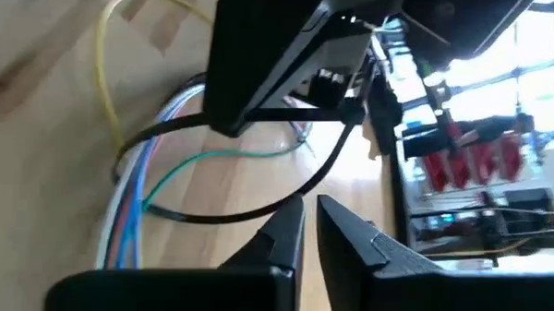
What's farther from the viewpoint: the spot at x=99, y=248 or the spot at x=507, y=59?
The spot at x=507, y=59
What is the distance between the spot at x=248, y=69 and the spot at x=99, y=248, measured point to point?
~89 mm
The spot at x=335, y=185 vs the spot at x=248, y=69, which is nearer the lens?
The spot at x=248, y=69
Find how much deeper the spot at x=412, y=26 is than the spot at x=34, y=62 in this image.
~27 mm
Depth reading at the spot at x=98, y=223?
~117 mm
